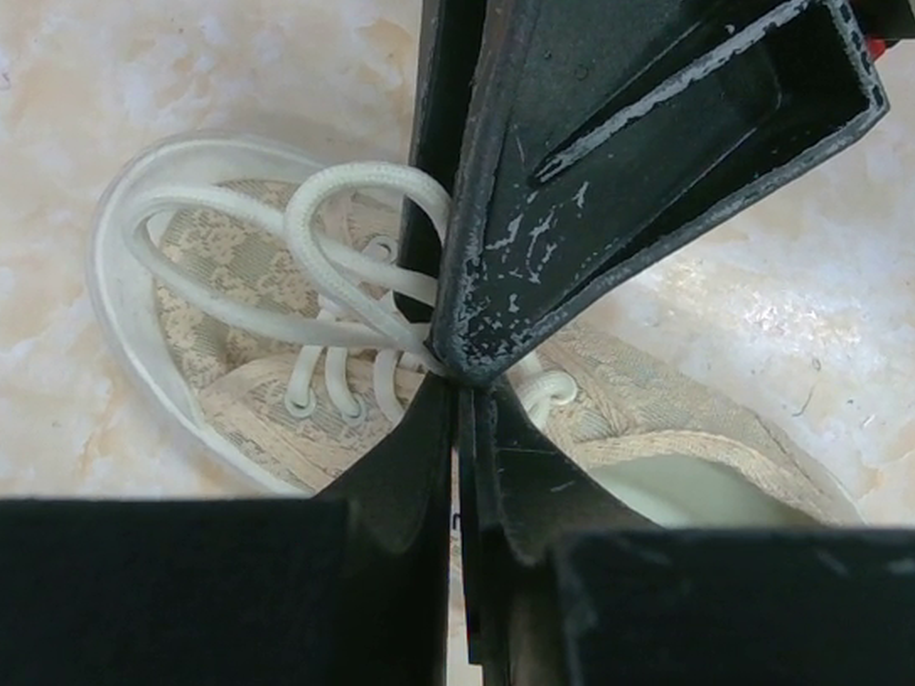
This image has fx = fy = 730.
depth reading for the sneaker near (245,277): 21.1 cm
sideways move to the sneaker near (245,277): 6.5 cm left
